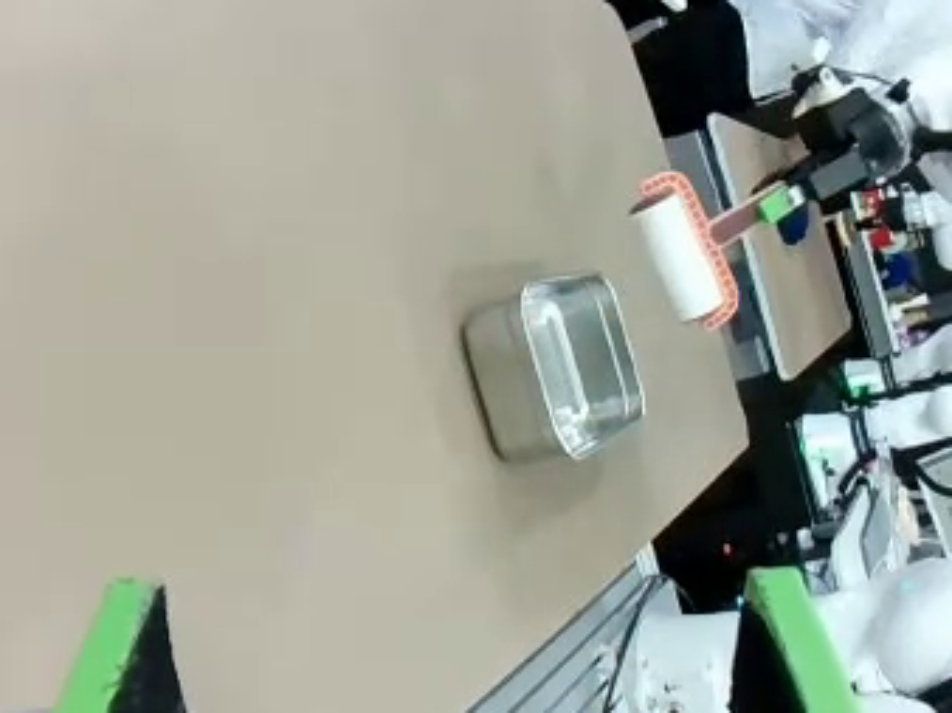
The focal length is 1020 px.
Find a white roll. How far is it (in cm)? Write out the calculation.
Position in the image: (680, 257)
Endpoints: (655, 200), (705, 314)
Size in pixels = √((705 − 655)² + (314 − 200)²) = 124 px
True size ≈ 10.1 cm
Distance from the camera = focal length × true size / size in pixels = 1020 × 10.1 / 124 = 83.1 cm
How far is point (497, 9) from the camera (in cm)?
93.4
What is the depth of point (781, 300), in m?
2.206
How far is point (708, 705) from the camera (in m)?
1.084
